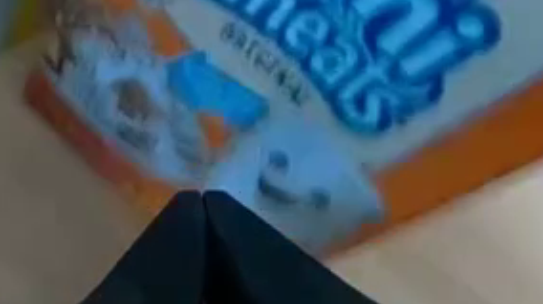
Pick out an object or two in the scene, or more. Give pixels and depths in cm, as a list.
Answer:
- orange box (339, 14): 9.1 cm

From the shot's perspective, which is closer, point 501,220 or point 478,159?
point 478,159

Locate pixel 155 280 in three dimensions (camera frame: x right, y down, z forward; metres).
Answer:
(-0.013, 0.015, 0.071)

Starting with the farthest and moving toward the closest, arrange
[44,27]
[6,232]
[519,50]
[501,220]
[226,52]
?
[501,220] → [44,27] → [6,232] → [226,52] → [519,50]

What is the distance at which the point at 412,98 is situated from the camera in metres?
0.092

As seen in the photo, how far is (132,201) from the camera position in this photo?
0.143 m

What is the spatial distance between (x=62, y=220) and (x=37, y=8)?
49mm

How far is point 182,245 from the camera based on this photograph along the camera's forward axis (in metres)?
0.082

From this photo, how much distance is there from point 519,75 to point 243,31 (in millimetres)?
40

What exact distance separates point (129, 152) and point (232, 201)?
4.0 cm

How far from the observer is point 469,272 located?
0.192 m

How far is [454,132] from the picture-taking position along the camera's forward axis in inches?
3.63

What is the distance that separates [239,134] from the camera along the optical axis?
0.114m

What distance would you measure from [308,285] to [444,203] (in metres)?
0.035

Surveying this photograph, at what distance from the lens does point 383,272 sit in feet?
0.575

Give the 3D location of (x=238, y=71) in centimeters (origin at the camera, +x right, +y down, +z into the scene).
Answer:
(-0.6, -1.4, 10.5)

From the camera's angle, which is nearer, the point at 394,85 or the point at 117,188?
the point at 394,85

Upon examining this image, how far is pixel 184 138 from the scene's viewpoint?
4.78 inches
